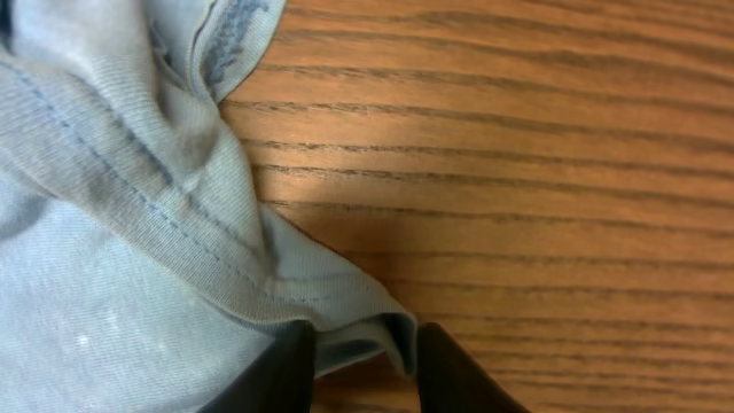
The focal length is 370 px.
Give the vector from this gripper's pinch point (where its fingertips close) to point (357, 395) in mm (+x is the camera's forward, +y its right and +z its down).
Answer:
(12, -2, 20)

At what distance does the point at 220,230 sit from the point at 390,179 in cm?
4.9

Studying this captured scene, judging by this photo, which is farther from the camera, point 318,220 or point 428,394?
point 318,220

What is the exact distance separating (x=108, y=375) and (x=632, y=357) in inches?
6.06

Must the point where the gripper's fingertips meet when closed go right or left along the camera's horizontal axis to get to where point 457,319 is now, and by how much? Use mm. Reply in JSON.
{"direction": "right", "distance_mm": 28}

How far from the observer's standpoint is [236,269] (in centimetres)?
9.6

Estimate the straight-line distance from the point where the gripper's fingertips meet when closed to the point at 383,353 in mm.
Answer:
16

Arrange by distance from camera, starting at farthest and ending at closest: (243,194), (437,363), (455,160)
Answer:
(455,160) → (243,194) → (437,363)

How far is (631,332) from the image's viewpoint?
0.116 meters

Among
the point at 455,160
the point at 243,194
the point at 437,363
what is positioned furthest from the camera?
the point at 455,160

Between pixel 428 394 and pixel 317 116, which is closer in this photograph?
pixel 428 394

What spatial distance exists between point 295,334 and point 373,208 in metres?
0.043

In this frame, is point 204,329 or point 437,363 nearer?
point 437,363

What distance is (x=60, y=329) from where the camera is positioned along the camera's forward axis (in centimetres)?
9.8

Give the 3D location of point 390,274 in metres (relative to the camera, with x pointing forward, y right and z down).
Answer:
(0.110, 0.008, 0.020)

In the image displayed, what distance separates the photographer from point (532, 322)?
0.371ft

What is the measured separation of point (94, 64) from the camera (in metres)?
0.062

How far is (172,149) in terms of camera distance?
0.074 metres

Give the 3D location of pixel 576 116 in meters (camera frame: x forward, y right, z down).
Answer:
(0.117, 0.067, -0.028)

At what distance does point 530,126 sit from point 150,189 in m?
0.105

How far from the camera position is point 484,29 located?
0.115 metres

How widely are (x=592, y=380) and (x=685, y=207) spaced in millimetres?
63

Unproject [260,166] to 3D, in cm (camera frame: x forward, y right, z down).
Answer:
(10.8, -3.0, -1.1)

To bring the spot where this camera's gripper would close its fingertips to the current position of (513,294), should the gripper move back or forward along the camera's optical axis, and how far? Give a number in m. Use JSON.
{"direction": "forward", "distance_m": 0.018}

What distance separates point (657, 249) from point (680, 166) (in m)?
0.028

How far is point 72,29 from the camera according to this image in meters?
0.067

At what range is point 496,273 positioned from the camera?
11.3 centimetres
